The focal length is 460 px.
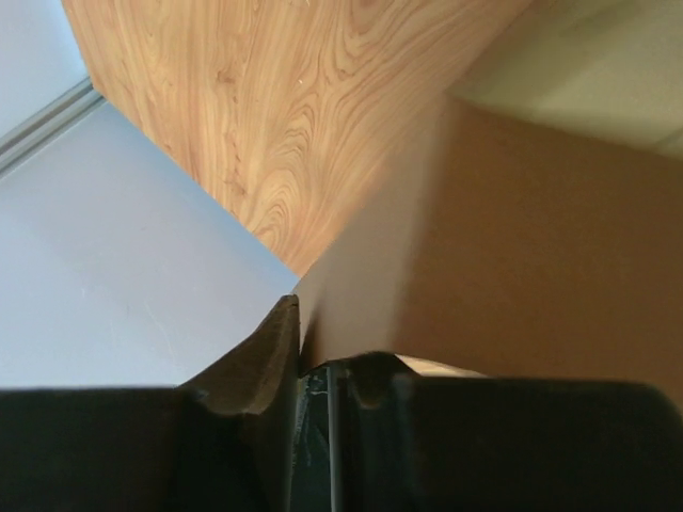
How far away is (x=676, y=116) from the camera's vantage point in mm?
176

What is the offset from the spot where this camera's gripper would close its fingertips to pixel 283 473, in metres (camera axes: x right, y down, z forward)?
(0.004, 0.026, -0.058)

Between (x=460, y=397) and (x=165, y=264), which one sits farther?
(x=165, y=264)

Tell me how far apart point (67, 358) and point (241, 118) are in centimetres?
42.2

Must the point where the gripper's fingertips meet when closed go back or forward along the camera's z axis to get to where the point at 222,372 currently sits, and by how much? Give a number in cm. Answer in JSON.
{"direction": "back", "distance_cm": 6.5}

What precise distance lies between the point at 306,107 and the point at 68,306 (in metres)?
0.479

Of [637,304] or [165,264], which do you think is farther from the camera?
[165,264]

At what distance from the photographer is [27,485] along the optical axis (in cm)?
2.8

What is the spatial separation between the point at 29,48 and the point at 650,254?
0.659m

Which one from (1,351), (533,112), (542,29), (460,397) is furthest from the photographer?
(1,351)

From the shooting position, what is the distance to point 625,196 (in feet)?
0.565

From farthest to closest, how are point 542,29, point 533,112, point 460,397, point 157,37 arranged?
1. point 157,37
2. point 533,112
3. point 542,29
4. point 460,397

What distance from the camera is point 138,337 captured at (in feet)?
2.031

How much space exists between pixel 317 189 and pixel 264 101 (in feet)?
0.298

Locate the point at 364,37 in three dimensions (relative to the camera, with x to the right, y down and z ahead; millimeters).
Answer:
(12, -117, 245)

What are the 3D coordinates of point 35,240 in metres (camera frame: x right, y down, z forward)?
(-0.428, -0.022, 0.610)

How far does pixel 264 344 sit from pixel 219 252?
59.8 cm

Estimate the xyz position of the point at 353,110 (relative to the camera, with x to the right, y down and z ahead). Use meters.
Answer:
(0.007, -0.095, 0.297)

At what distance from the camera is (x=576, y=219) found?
6.44 inches

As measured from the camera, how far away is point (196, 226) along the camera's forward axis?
0.674 meters

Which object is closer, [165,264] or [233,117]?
[233,117]

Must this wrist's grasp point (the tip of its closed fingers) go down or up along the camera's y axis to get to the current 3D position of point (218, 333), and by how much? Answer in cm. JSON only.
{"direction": "down", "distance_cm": 9.4}

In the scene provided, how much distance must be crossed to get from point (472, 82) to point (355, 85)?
3.14 inches

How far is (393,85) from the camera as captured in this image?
259mm

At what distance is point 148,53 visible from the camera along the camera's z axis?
43.3 cm

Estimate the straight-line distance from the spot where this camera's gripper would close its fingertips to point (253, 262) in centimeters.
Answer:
54.8

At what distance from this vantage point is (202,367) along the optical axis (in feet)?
2.076
